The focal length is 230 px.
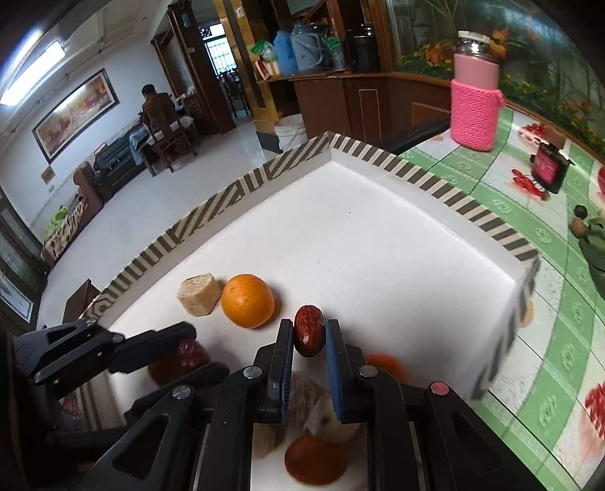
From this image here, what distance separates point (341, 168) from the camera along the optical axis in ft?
0.733

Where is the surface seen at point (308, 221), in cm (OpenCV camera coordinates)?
(0.4, -3.9, 19.1)

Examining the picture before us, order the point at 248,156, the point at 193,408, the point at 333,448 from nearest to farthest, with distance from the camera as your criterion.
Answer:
1. the point at 193,408
2. the point at 333,448
3. the point at 248,156

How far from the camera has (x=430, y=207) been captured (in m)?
0.165

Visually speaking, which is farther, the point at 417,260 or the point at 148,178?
the point at 148,178

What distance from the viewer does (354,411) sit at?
64 mm

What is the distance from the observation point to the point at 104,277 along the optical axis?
60.51 inches

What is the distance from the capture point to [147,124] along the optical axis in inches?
78.39

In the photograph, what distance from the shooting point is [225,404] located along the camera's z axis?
0.060 metres

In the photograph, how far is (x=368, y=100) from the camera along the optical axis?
0.992 metres

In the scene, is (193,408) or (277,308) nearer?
(193,408)

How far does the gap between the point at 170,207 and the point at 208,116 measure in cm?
185.8

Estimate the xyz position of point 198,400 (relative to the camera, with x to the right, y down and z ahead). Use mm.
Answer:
(-37, 46, 66)

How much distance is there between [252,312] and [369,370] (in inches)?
2.99

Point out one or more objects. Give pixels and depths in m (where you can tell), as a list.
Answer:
- pink knit-sleeved jar [475,113]: 0.198 m
- green-checked tablecloth [548,272]

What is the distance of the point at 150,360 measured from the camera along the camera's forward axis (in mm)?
102

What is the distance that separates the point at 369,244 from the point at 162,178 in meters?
3.157

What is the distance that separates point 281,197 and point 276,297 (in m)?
0.104
